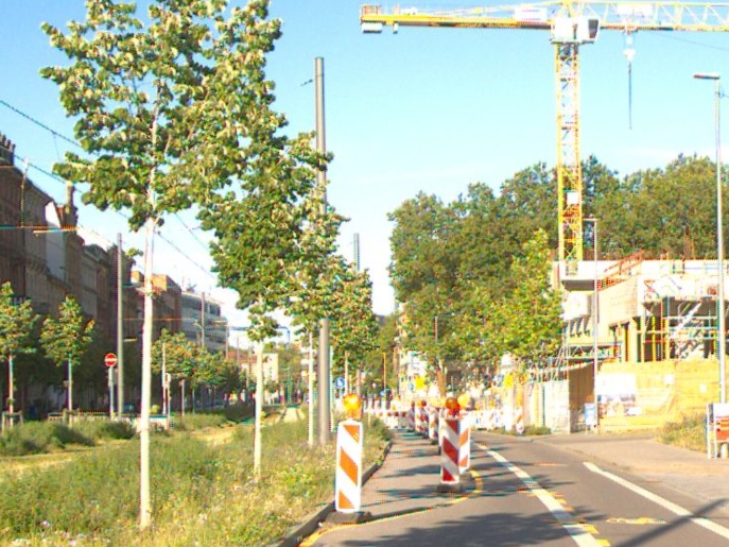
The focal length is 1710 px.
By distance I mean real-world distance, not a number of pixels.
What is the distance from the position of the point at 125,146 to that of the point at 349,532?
4.86 metres

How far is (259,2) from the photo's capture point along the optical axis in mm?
18159

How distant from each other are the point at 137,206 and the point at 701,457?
2534cm

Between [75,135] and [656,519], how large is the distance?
9067 mm

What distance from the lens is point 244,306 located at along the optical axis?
92.0ft

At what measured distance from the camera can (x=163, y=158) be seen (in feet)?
60.4

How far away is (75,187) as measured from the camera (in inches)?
736

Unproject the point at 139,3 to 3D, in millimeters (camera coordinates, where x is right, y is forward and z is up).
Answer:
(-2333, 18666, 2682)

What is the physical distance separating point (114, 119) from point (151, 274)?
155cm

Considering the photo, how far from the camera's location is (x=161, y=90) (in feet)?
60.3

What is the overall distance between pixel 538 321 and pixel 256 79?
199ft

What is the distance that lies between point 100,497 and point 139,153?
3.56 m

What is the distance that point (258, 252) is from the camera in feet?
91.6

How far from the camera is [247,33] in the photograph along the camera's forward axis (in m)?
18.4

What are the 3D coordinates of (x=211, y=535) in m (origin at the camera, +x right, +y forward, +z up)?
(-1.44, 16.43, -2.37)

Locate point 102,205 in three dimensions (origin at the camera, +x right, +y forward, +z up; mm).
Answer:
(-2697, 18362, 653)

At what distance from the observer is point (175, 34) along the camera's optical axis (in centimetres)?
1832

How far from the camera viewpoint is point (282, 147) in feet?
92.8
